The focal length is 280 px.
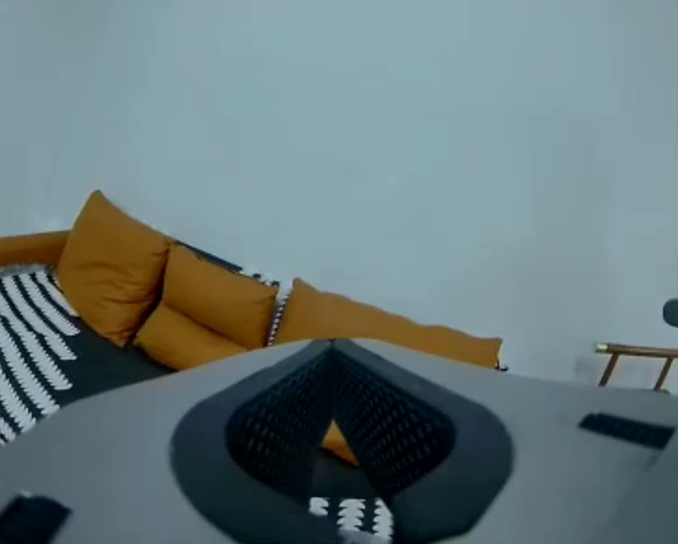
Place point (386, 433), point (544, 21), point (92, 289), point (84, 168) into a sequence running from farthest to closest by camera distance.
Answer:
point (84, 168) → point (92, 289) → point (544, 21) → point (386, 433)

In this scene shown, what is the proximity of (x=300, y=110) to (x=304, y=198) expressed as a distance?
244mm

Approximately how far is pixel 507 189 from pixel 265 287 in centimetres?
65.4

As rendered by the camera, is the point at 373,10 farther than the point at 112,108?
No

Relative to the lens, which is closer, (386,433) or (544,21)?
(386,433)

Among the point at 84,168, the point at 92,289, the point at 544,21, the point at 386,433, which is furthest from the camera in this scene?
the point at 84,168

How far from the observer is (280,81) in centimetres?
65.8

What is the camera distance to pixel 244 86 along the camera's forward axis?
2.232ft

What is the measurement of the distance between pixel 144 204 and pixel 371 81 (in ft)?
2.83

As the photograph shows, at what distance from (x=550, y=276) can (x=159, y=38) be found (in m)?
1.49

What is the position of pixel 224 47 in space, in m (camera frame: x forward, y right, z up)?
(0.657, -0.364, 0.684)

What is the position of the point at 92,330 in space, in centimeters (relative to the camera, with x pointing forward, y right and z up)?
(68.4, -71.4, -21.1)

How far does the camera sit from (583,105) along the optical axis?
0.52 metres

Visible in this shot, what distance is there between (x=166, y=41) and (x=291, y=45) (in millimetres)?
518

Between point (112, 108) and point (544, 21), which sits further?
point (112, 108)

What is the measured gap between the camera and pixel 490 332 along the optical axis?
0.73 metres

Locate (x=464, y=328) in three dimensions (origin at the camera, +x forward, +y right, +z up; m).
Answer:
(0.740, 0.334, -0.161)

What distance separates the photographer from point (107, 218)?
2.565 feet

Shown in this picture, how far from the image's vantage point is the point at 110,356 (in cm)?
64.5

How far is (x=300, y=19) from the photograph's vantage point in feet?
1.95

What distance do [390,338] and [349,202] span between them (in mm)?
347

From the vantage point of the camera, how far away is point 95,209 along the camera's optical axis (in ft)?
2.64

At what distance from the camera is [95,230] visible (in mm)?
763
